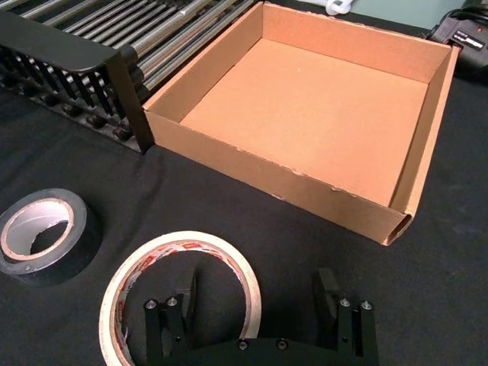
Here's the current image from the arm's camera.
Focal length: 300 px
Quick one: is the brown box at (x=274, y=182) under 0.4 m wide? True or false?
true
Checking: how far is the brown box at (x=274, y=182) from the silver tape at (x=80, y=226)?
Approximately 0.128 m.
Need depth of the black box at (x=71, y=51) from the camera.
0.186 m from the camera.
